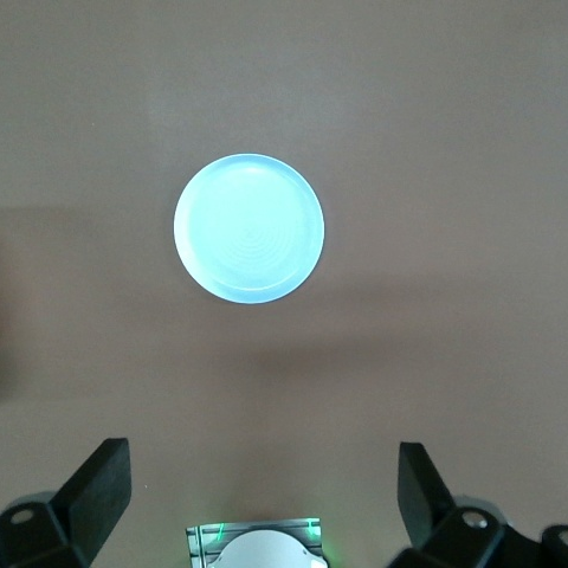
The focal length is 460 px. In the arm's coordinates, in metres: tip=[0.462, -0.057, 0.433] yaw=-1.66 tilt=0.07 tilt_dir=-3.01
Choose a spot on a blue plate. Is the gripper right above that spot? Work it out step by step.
Blue plate: pixel (250, 224)
Spot straight below the gripper: (281, 270)
Gap right in the image ≈ -0.040 m
Gap up in the image ≈ 0.061 m
Image right, in the arm's axes = (cos(yaw), sin(yaw)) = (cos(-1.66), sin(-1.66)) = (-0.089, -0.996)
Image up, in the arm's axes = (-sin(yaw), cos(yaw)) = (0.996, -0.089)
Move = gap right · image right + gap up · image up = -0.040 · (-0.089, -0.996) + 0.061 · (0.996, -0.089) = (0.064, 0.034) m
Target = tip + move = (0.462, -0.057) + (0.064, 0.034) = (0.526, -0.023) m
Distance to move = √(0.064² + 0.034²) = 0.072 m
Lined up (within 0.02 m)? 0.072 ≥ 0.02, so no
